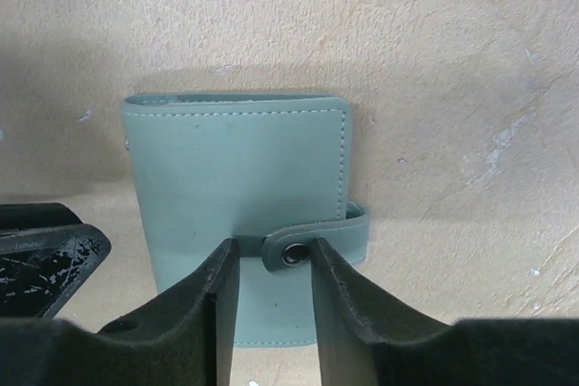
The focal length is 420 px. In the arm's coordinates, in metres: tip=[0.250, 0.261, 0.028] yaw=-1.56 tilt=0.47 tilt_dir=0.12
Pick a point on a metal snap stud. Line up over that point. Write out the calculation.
Metal snap stud: pixel (297, 250)
Where the gripper would land: (274, 246)
Offset right in the image ~ 0.008 m
Offset up in the image ~ -0.002 m
Image right, in the arm's axes = (cos(yaw), sin(yaw)) = (cos(-1.56), sin(-1.56)) = (0.011, -1.000)
Image up, in the arm's axes = (-sin(yaw), cos(yaw)) = (1.000, 0.011)
Move = offset right * image right + offset up * image up = 0.008 * (0.011, -1.000) + (-0.002) * (1.000, 0.011) = (-0.002, -0.008) m
New position = tip + move = (0.250, 0.261) + (-0.002, -0.008) = (0.248, 0.253) m
Length of the move = sqrt((-0.002)**2 + (-0.008)**2) = 0.008 m
Lined up already (within 0.02 m)? 0.008 < 0.02, so yes
